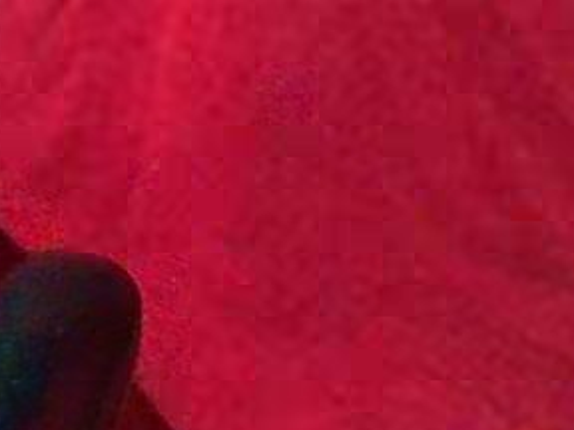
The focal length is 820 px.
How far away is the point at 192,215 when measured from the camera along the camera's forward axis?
19.3 centimetres

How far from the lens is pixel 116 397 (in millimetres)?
92

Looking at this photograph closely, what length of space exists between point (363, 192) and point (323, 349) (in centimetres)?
4.2

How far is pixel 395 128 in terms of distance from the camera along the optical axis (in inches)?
6.67

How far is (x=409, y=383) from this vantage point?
0.620 ft

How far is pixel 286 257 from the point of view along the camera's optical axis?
0.188 m

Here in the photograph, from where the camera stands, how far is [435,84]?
164mm

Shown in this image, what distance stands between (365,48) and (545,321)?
0.226 feet

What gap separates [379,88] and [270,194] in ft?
0.117

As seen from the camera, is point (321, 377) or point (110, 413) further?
point (321, 377)

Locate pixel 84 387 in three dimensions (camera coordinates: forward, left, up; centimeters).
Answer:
(8.2, 2.0, -1.7)

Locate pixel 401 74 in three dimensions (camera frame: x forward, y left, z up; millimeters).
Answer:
(165, -23, 29)

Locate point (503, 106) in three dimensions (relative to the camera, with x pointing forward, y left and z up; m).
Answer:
(0.160, -0.043, 0.021)

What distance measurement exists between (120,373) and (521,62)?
0.336ft

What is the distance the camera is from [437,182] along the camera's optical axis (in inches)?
6.72

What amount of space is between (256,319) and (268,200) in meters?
0.032

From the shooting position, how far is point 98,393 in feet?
0.281

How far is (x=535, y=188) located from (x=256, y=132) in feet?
0.201

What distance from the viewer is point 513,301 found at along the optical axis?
0.173m

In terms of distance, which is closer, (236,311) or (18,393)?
(18,393)
